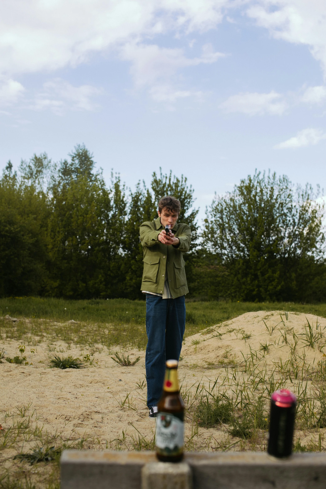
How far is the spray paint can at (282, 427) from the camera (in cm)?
184.6
